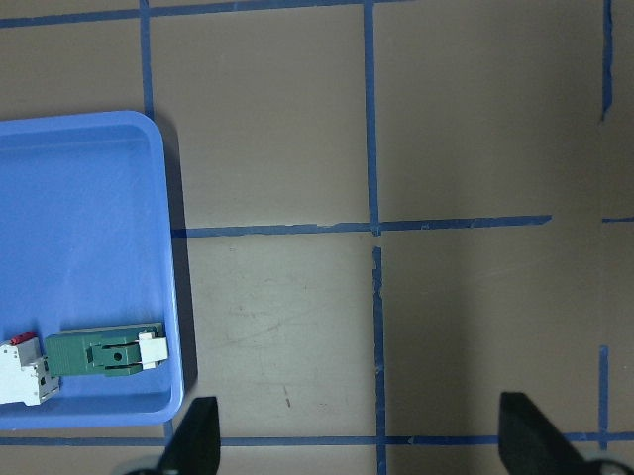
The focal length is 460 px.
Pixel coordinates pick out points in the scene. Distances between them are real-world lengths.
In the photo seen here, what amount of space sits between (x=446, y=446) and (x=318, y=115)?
15.33 inches

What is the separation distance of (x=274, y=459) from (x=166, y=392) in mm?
143

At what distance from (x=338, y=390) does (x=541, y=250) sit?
0.266 m

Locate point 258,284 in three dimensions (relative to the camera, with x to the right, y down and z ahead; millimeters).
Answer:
(-68, 50, 506)

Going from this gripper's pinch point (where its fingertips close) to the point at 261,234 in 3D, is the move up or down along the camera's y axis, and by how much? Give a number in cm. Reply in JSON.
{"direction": "up", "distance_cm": 6.3}

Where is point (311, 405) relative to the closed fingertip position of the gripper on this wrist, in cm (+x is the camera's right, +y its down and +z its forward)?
(-2.2, 12.8, 35.2)

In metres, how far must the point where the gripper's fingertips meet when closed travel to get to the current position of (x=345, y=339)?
0.350

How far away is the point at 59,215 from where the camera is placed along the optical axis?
1.672ft

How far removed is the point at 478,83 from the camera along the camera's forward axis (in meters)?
0.479

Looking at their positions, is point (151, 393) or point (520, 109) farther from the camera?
point (151, 393)

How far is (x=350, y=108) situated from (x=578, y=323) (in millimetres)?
335

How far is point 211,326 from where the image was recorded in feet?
1.678

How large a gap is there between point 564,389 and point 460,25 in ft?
1.326

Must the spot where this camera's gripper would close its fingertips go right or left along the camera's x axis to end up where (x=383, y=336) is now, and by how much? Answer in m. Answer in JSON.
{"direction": "right", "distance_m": 0.058}

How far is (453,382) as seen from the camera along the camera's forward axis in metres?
0.503

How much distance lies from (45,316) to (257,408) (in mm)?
261

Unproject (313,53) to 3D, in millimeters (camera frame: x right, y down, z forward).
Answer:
(-7, -196, 485)

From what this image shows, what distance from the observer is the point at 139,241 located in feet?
1.664

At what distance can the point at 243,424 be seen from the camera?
518 mm

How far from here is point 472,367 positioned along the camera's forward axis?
1.642 ft

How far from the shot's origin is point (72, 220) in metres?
0.510

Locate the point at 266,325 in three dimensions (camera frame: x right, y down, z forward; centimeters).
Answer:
(-5.8, 9.5, 50.9)

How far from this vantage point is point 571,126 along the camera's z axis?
1.567ft
